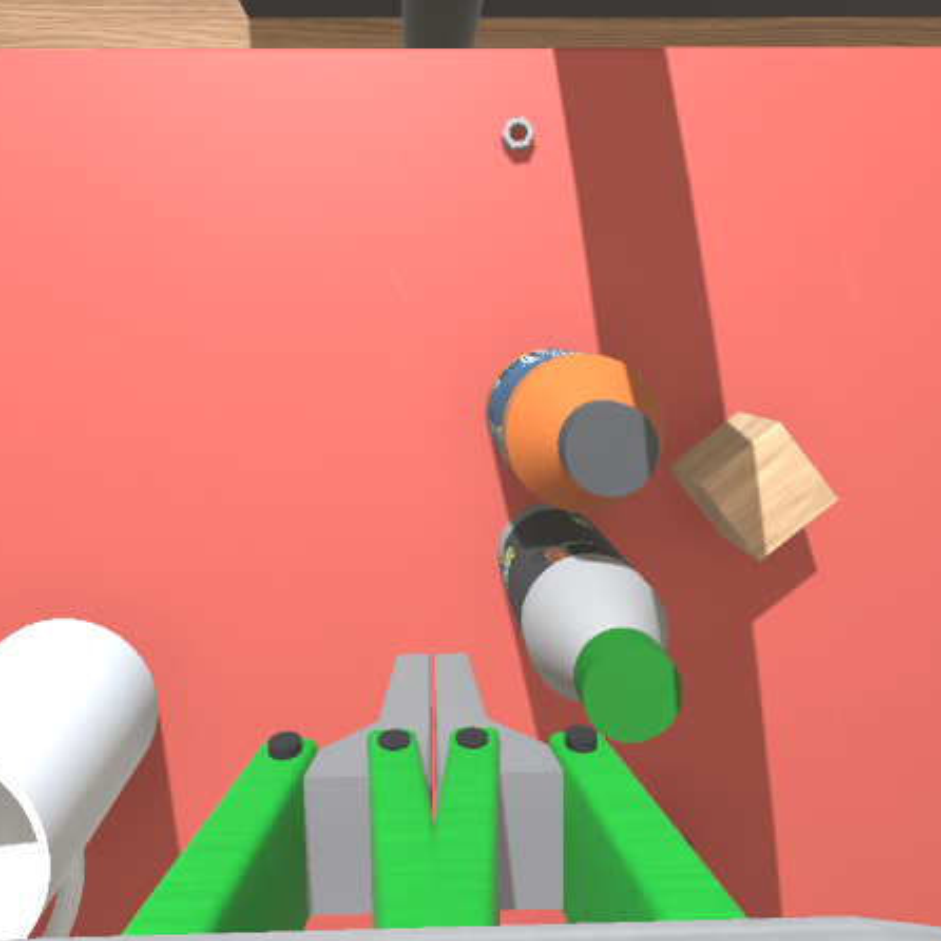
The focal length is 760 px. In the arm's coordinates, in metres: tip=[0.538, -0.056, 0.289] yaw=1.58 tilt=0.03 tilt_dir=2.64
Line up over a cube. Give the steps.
Cube: pixel (754, 484)
Spot straight below the gripper: (422, 474)
Offset right in the picture ≈ 0.141 m
Offset up in the picture ≈ 0.002 m
Picture right, in the arm's axes = (cos(yaw), sin(yaw)) = (cos(1.58), sin(1.58)) = (-0.009, 1.000)
Picture up, in the arm's axes = (-sin(yaw), cos(yaw)) = (-1.000, -0.009)
Move = offset right * picture right + offset up * picture up = 0.141 * (-0.009, 1.000) + 0.002 * (-1.000, -0.009) = (-0.003, 0.141) m
Target = tip + move = (0.538, -0.056) + (-0.003, 0.141) = (0.535, 0.085) m
Length of the move = sqrt((-0.003)^2 + 0.141^2) = 0.141 m
Lined up already (within 0.02 m)? 0.141 >= 0.02, so no
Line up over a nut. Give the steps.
Nut: pixel (522, 125)
Spot straight below the gripper: (422, 474)
Offset right in the picture ≈ 0.047 m
Offset up in the picture ≈ 0.162 m
Picture right, in the arm's axes = (cos(yaw), sin(yaw)) = (cos(1.58), sin(1.58)) = (-0.009, 1.000)
Picture up, in the arm's axes = (-sin(yaw), cos(yaw)) = (-1.000, -0.009)
Move = offset right * picture right + offset up * picture up = 0.047 * (-0.009, 1.000) + 0.162 * (-1.000, -0.009) = (-0.162, 0.046) m
Target = tip + move = (0.538, -0.056) + (-0.162, 0.046) = (0.376, -0.010) m
Length of the move = sqrt((-0.162)^2 + 0.046^2) = 0.168 m
Lined up already (within 0.02 m)? 0.168 >= 0.02, so no
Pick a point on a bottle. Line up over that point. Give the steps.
Bottle: pixel (589, 623)
Spot straight below the gripper: (422, 474)
Offset right in the picture ≈ 0.053 m
Offset up in the picture ≈ -0.026 m
Picture right, in the arm's axes = (cos(yaw), sin(yaw)) = (cos(1.58), sin(1.58)) = (-0.009, 1.000)
Picture up, in the arm's axes = (-sin(yaw), cos(yaw)) = (-1.000, -0.009)
Move = offset right * picture right + offset up * picture up = 0.053 * (-0.009, 1.000) + (-0.026) * (-1.000, -0.009) = (0.026, 0.053) m
Target = tip + move = (0.538, -0.056) + (0.026, 0.053) = (0.564, -0.003) m
Length of the move = sqrt(0.026^2 + 0.053^2) = 0.059 m
Lined up already (within 0.02 m)? 0.059 >= 0.02, so no
